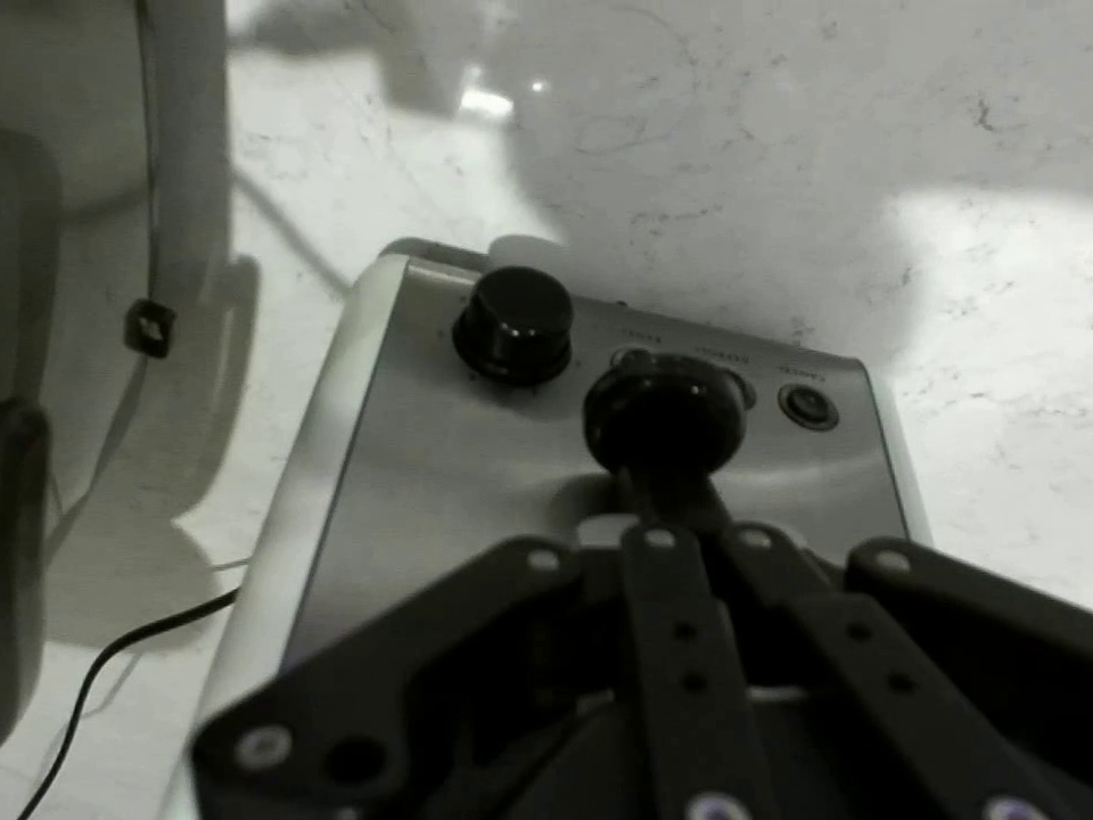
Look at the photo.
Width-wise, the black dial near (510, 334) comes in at 2.7cm.
